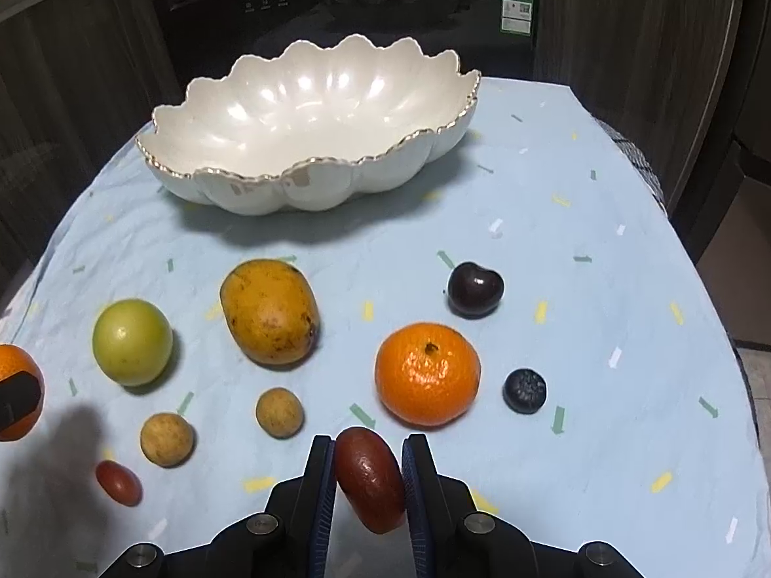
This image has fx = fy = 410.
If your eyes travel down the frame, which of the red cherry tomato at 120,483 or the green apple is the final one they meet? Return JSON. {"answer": "the red cherry tomato"}
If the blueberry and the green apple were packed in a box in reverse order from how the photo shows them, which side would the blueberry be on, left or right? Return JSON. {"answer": "left"}
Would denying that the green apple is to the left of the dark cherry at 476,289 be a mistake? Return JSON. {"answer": "yes"}
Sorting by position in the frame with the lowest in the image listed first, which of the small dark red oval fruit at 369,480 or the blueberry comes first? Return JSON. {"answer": "the small dark red oval fruit"}
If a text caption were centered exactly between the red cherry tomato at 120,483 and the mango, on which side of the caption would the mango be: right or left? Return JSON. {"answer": "right"}
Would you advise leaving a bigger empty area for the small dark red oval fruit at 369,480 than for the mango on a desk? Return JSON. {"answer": "no"}
